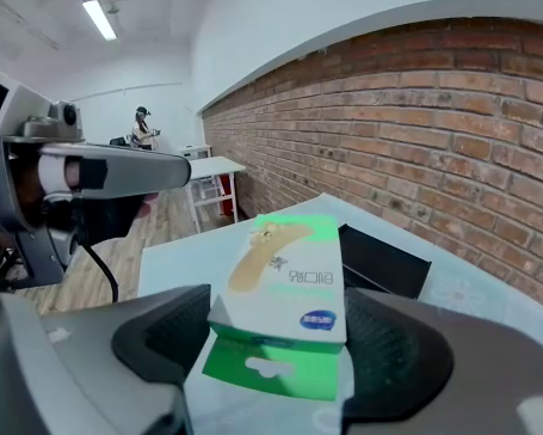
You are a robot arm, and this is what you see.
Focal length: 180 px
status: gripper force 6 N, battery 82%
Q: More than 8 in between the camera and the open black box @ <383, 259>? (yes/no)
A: yes
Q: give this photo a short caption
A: gripper holding a small package
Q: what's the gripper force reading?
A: 6 N
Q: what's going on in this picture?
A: a gripper is holding a small packaged item over a pale table, with a brick wall alongside and a person further back in the room.
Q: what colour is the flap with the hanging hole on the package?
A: bright green
